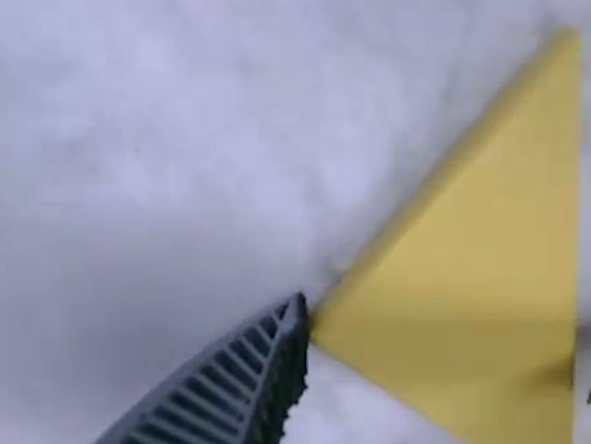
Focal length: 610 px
Let me know the depth of the yellow triangle near column 490, row 288. In cm, please. Just the number.
=> 10.8
Let me know the depth of the point at column 549, row 4. In cm, please. Just the number.
=> 9.5
Let me know the depth of the point at column 101, row 215. In cm, please. Just the number.
=> 11.7
Let me know the depth of the point at column 379, row 89. In cm, please. Just the number.
=> 10.3
Let me know the depth of the point at column 278, row 339. In cm, please. Just the number.
=> 10.7
Let me know the depth of the point at column 533, row 77. In cm, please. Just the number.
=> 9.6
